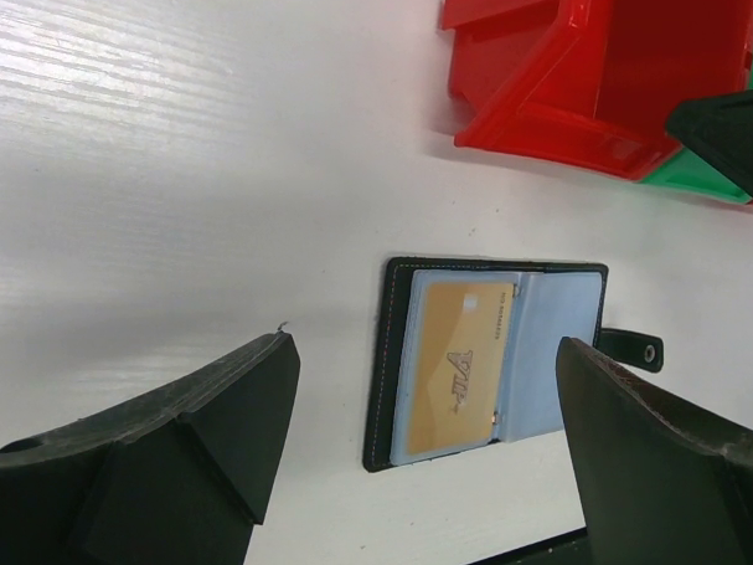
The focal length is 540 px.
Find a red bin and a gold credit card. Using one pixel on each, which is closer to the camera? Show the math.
Red bin: at (571, 118), depth ≈ 22.4 cm
Gold credit card: at (465, 307), depth ≈ 26.4 cm
Comparison: 22.4 < 26.4
Closer to the camera: red bin
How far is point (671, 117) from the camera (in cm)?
20.6
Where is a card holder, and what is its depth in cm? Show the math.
Position in the image: (465, 397)
Opposite edges: (482, 445), (488, 261)
Apparent size = √((488 - 482)² + (445 - 261)²) = 184 px
True size ≈ 10.0 cm
Depth = focal length · true size / apparent size = 540 · 10.0 / 184 = 29.3 cm
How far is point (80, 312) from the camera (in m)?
0.177
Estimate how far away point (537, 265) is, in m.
0.295
